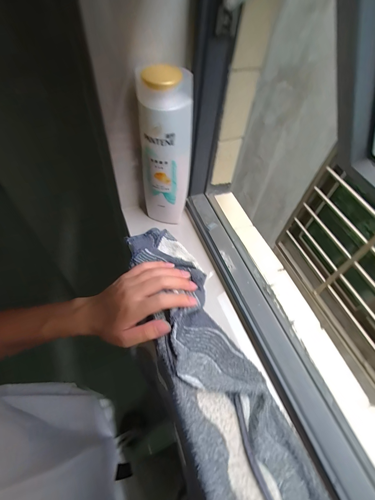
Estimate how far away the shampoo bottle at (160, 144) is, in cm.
34.1
